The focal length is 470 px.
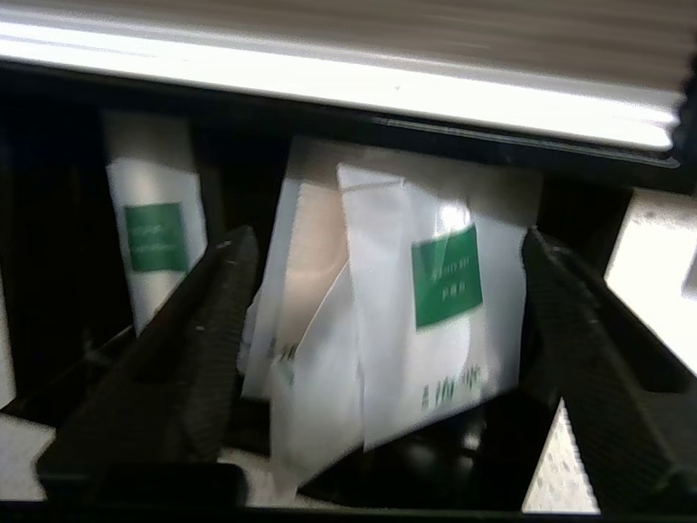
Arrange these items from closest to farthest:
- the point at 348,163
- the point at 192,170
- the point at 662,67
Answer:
the point at 662,67 < the point at 348,163 < the point at 192,170

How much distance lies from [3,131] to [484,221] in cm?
16.4

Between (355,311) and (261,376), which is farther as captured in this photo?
(261,376)

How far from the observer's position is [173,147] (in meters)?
0.17

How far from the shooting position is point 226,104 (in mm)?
125

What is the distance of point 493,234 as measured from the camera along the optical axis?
15.2 cm

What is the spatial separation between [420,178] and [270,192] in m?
0.07

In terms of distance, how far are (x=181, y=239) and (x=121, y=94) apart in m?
0.07

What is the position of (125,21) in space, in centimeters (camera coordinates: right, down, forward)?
(-5.9, -6.3, 12.4)

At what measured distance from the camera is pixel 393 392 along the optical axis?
0.16m

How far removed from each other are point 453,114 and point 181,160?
0.10 meters

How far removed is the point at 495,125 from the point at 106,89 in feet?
0.34

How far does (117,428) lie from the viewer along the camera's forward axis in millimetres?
65

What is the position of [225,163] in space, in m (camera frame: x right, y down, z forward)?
(-0.047, -0.037, 0.183)

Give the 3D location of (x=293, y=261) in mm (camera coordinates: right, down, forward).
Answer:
(-20, 0, 169)

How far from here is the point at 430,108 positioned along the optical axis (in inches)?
4.59

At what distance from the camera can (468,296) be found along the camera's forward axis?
6.10 inches

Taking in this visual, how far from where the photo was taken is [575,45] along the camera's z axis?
0.11 m

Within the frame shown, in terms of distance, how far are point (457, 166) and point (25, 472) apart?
0.940ft

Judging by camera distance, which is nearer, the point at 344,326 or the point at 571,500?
the point at 344,326

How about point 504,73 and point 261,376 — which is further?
point 261,376

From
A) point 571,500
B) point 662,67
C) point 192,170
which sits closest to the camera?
point 662,67

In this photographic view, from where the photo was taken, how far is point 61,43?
12.9cm
